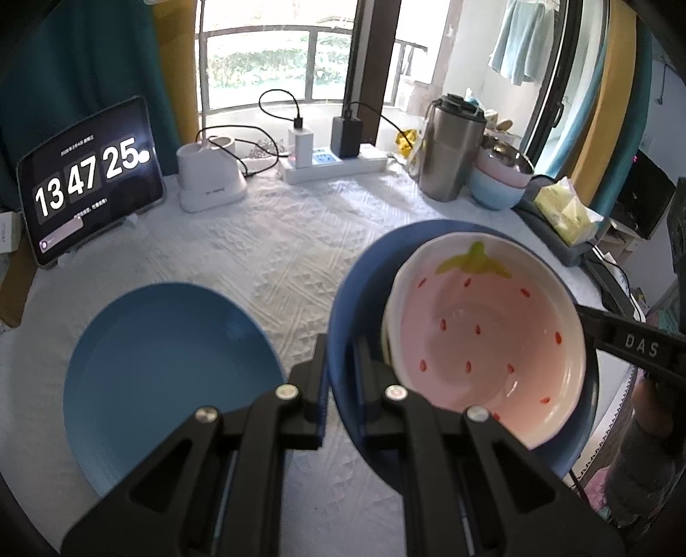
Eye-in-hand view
Query: how far between the pink strawberry-patterned bowl @ [485, 339] and the spot at [319, 309]
Report lengths in inches.
Result: 5.8
Query: Could you estimate how far the spot at [362, 289] is from the camera? Report lengths in inches.
Result: 5.1
